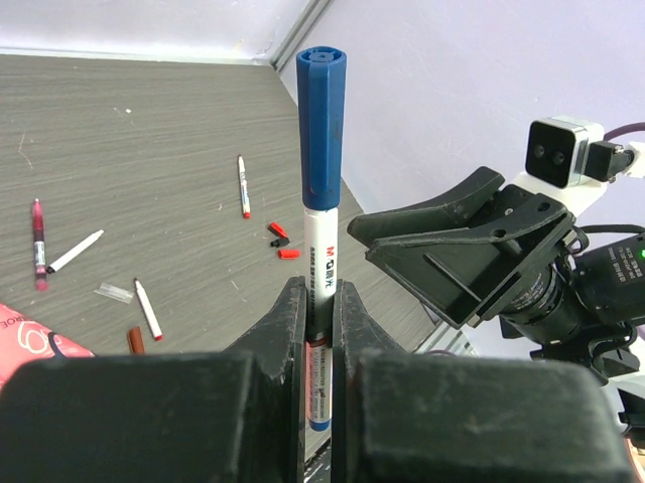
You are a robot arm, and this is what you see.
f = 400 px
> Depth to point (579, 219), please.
68.3 centimetres
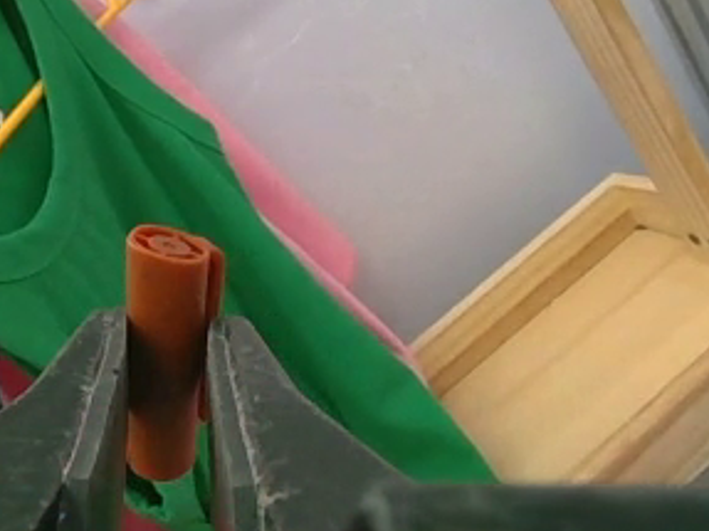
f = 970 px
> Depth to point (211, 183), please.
60.5 centimetres
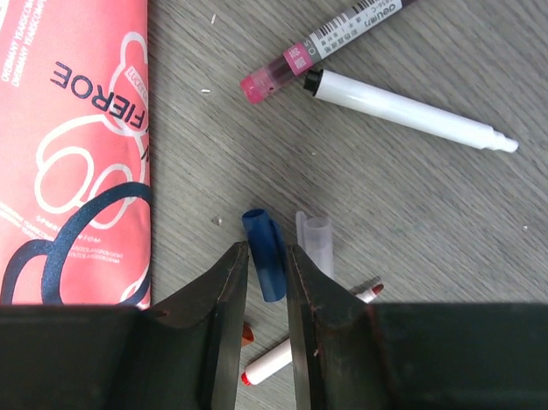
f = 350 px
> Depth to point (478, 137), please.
12.7 centimetres
